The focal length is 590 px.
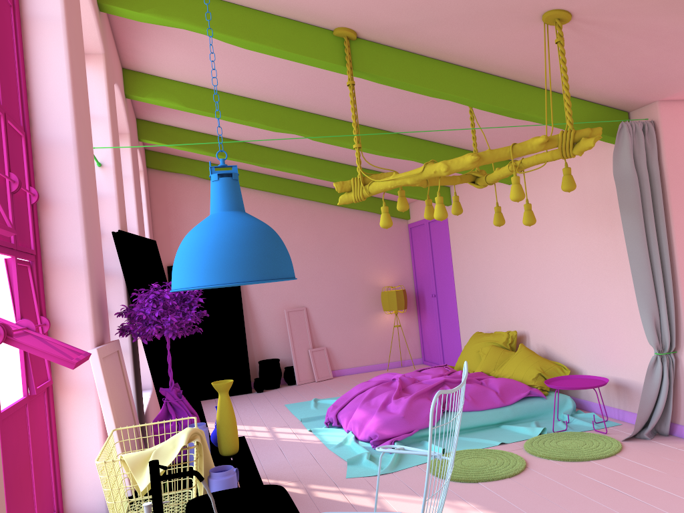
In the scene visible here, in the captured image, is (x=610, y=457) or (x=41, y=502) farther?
(x=610, y=457)

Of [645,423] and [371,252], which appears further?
[371,252]

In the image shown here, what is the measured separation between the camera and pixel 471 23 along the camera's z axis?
170 inches

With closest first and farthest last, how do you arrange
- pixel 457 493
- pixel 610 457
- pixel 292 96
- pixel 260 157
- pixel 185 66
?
pixel 457 493 < pixel 610 457 < pixel 185 66 < pixel 292 96 < pixel 260 157

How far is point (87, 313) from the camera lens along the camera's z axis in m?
2.77

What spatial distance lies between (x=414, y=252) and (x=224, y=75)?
223 inches

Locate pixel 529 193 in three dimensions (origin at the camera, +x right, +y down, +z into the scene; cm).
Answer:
(224, -84, 708)

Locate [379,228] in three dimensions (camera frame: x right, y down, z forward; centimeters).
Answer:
(67, -63, 1076)

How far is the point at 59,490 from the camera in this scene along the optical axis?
2.66m

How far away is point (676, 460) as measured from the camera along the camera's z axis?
15.2 ft

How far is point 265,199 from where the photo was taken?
1025 centimetres

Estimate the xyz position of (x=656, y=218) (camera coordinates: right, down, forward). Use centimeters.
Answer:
(271, -38, 511)

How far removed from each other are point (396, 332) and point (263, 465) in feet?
17.8

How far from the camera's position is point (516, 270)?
7.51 meters

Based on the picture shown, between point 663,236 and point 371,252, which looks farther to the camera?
point 371,252

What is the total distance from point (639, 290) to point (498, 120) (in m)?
2.19

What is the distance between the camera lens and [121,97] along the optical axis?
5.92 m

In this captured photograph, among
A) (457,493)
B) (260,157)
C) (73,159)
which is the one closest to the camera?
(73,159)

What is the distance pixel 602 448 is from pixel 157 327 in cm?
394

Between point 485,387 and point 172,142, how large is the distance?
5.17 meters

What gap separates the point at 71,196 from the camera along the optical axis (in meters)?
2.78

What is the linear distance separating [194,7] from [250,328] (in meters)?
6.39

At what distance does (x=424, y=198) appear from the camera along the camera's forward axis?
9000 millimetres
